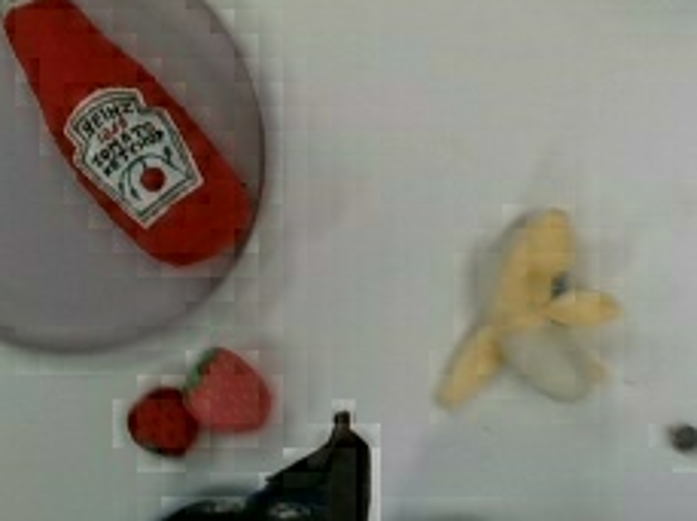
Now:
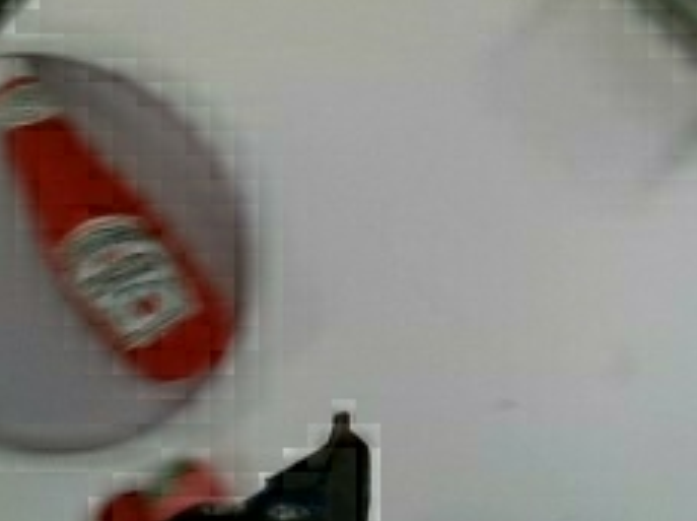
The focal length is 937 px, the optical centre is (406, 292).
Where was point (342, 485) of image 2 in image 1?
on the gripper
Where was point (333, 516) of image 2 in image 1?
on the gripper
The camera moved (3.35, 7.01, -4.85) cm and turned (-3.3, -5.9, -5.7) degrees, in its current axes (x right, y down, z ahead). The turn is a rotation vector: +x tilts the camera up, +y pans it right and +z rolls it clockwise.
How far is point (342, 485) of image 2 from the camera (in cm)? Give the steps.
Same point in image 1: it moves with the camera, so can't triangulate
Depth: about 13.3 cm
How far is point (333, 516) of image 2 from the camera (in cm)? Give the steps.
Same point in image 1: it moves with the camera, so can't triangulate
Depth: about 12.2 cm
